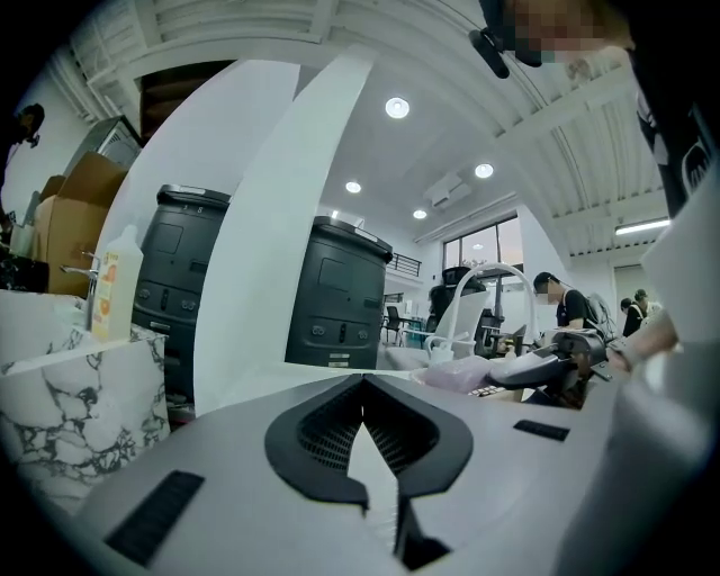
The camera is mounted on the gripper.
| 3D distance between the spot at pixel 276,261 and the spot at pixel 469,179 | 5.95 meters |
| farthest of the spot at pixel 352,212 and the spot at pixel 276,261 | the spot at pixel 352,212 |
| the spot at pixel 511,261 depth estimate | 4.03 meters |
